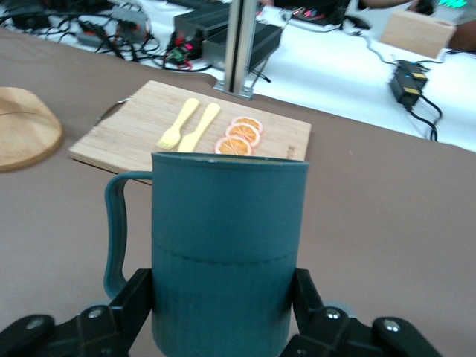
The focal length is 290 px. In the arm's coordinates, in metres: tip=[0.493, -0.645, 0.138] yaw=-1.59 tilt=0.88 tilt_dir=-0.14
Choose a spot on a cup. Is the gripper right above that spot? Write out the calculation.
Cup: pixel (227, 211)
Spot straight below the gripper: (222, 290)
Error right in the image ≈ -0.004 m
Error up in the image ≈ 0.001 m
Image right, in the arm's axes = (cos(yaw), sin(yaw)) = (cos(-1.59), sin(-1.59)) = (-0.019, -1.000)
Image up, in the arm's axes = (-sin(yaw), cos(yaw)) = (1.000, -0.019)
Move = error right × image right + error up × image up = -0.004 × (-0.019, -1.000) + 0.001 × (1.000, -0.019) = (0.001, 0.004) m
Target = tip + move = (0.493, -0.645) + (0.001, 0.004) = (0.494, -0.641) m
Distance to move = √(0.001² + 0.004²) = 0.004 m
Lined up (within 0.02 m)? 0.004 < 0.02, so yes
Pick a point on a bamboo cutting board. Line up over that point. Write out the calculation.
Bamboo cutting board: pixel (120, 145)
Spot straight below the gripper: (222, 290)
Error right in the image ≈ -0.152 m
Error up in the image ≈ 0.272 m
Image right, in the arm's axes = (cos(yaw), sin(yaw)) = (cos(-1.59), sin(-1.59)) = (-0.019, -1.000)
Image up, in the arm's axes = (-sin(yaw), cos(yaw)) = (1.000, -0.019)
Move = error right × image right + error up × image up = -0.152 × (-0.019, -1.000) + 0.272 × (1.000, -0.019) = (0.275, 0.147) m
Target = tip + move = (0.493, -0.645) + (0.275, 0.147) = (0.768, -0.498) m
Distance to move = √(0.275² + 0.147²) = 0.312 m
Lined up to begin with (within 0.02 m)? 0.312 ≥ 0.02, so no
